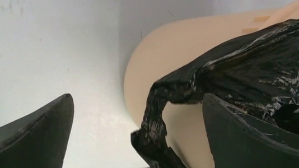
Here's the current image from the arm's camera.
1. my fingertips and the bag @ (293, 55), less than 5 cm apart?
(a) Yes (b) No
b
